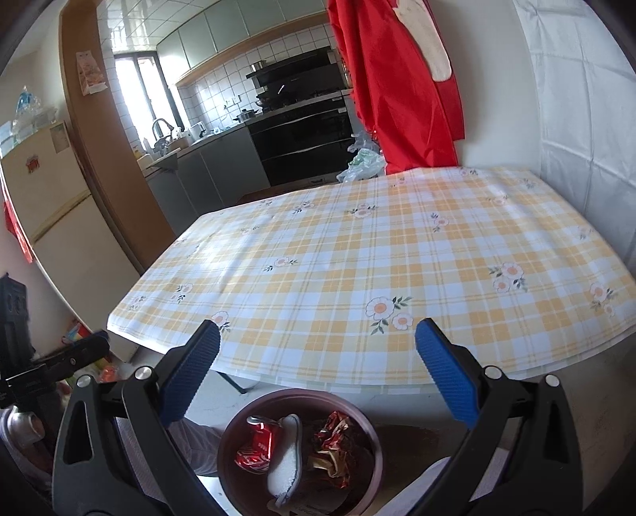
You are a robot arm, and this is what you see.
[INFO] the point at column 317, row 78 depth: 1945 millimeters.
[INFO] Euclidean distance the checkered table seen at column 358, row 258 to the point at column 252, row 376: 255 millimeters.
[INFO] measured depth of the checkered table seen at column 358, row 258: 417 millimeters.
